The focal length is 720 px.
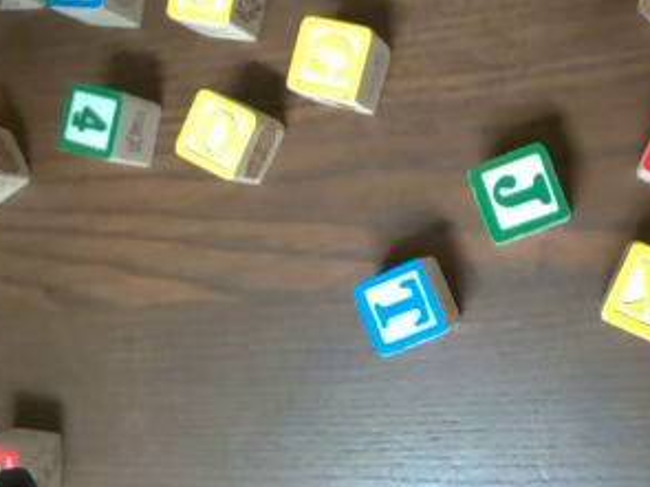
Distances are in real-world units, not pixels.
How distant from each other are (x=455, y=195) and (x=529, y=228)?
4.7 centimetres

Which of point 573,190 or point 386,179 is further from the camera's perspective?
point 386,179

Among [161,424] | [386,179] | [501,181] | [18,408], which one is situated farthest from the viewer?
[18,408]

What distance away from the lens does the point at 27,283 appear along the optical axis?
373 mm

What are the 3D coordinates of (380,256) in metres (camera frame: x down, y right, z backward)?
(0.006, 0.025, -0.309)

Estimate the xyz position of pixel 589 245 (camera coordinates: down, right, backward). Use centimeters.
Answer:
(0.1, 10.6, -27.8)

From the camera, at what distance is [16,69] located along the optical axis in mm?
375

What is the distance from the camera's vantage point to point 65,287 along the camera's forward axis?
1.197 ft

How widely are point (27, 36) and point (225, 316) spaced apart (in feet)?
0.580

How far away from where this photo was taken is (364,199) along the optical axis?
311mm

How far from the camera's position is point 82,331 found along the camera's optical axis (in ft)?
1.186

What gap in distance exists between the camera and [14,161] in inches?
14.39

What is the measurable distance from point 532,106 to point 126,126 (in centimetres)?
17.6

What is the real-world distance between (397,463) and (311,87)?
0.163 metres

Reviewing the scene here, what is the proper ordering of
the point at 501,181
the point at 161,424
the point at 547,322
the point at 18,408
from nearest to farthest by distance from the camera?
1. the point at 501,181
2. the point at 547,322
3. the point at 161,424
4. the point at 18,408

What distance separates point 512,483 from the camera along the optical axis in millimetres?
289

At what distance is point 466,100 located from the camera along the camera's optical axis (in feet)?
0.969

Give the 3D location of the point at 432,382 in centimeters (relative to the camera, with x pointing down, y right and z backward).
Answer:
(5.9, 4.7, -30.1)

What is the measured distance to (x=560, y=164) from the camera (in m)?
0.282

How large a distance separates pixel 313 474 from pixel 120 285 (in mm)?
130

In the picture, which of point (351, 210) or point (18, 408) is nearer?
point (351, 210)

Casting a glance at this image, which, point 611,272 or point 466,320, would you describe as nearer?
point 611,272

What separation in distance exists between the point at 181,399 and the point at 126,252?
0.247 ft
